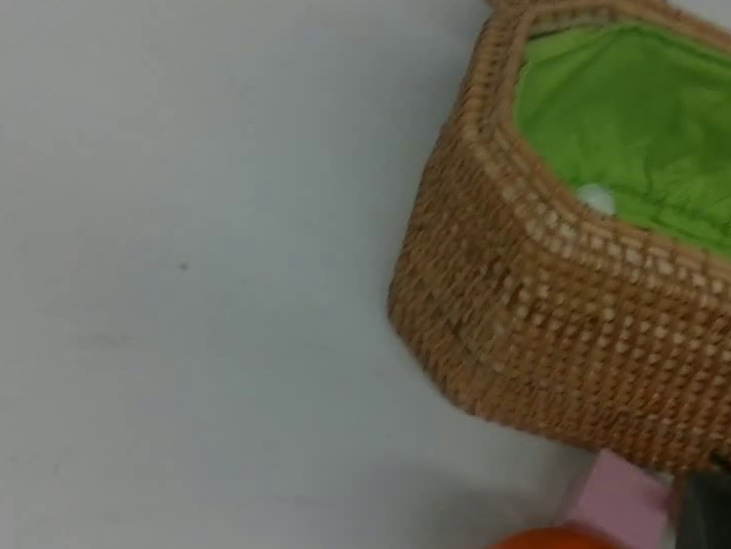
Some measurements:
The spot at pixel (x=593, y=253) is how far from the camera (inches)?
I'd say 12.0 in.

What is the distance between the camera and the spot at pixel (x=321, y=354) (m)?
Looks like 0.395 m.

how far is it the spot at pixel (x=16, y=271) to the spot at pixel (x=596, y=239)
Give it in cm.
That's roughly 23.1 cm.

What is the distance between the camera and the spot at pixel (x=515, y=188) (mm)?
Looks like 314 mm.

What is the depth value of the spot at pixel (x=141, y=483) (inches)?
It's about 13.5 in away.

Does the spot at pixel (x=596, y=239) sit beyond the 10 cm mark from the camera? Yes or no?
Yes

